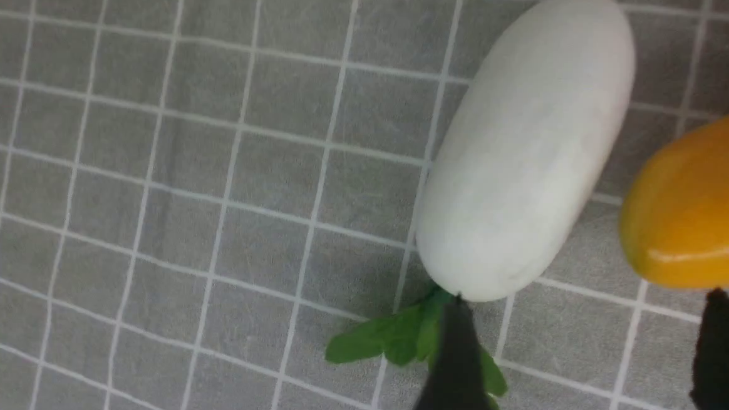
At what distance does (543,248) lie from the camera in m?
0.202

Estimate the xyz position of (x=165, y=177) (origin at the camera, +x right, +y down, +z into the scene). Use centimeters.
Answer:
(-10.6, -1.5, 30.5)

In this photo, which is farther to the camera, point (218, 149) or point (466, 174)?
point (218, 149)

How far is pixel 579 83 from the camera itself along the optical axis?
0.194 m

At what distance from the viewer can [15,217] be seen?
1.115ft

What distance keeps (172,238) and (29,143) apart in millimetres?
114

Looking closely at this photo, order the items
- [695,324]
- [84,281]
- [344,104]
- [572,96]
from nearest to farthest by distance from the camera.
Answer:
[572,96] < [695,324] < [344,104] < [84,281]

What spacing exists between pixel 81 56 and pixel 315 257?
18.1 centimetres

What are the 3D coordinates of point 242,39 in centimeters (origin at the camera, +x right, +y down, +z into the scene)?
(-6.2, -8.5, 29.0)

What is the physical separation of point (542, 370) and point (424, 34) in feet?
0.519

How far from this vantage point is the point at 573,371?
0.786 feet

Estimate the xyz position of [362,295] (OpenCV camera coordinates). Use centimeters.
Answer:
(-0.1, 4.3, 27.0)

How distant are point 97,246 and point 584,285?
0.255m

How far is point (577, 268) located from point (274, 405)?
0.160 metres

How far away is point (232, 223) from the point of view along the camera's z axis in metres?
0.292

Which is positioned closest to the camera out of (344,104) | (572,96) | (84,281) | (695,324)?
(572,96)

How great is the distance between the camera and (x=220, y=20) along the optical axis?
294 mm

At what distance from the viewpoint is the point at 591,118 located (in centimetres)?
19.4

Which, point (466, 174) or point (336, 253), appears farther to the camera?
point (336, 253)

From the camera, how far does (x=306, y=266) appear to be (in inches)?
10.98

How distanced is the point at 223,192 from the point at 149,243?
0.054 m

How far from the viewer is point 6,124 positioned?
342mm
